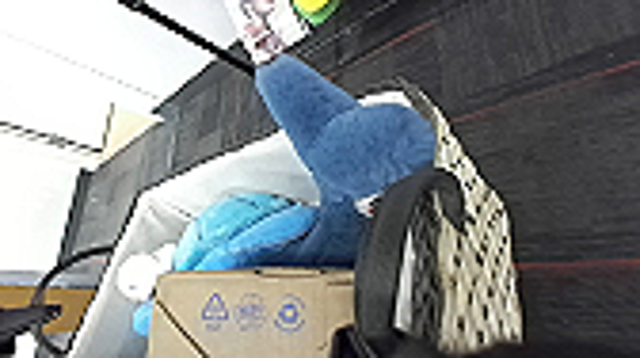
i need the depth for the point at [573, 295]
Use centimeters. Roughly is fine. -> Roughly 54 centimeters.
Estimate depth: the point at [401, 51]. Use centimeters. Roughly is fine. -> 92 centimeters or so.
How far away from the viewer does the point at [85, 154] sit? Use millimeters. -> It's 2739 millimeters away.
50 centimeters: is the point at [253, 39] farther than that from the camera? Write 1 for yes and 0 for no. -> 1
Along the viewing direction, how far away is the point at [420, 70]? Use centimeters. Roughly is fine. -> The point at [420, 70] sits about 86 centimeters away.
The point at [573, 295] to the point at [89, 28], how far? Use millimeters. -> Around 1763 millimeters.
